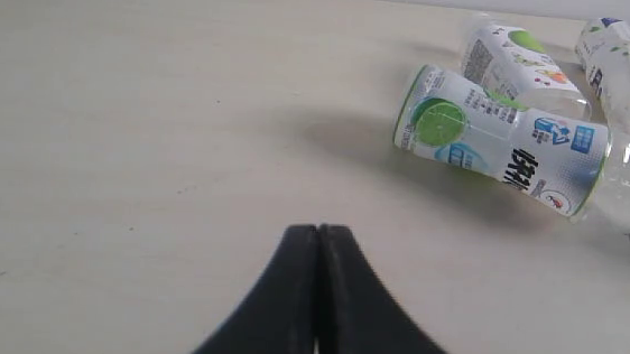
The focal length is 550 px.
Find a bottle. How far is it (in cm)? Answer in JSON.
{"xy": [590, 171], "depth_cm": 36.8}
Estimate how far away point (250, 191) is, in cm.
38.2
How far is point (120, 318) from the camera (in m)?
0.291
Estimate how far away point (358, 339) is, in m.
0.074
